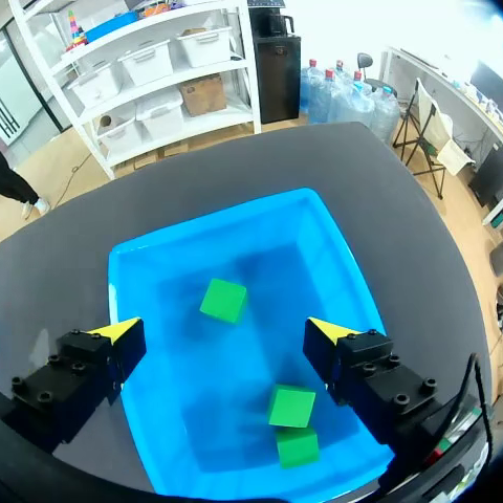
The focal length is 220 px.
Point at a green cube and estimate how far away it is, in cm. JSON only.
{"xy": [223, 301], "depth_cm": 16.7}
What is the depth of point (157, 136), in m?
1.251
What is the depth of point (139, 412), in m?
0.110
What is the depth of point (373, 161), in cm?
25.8
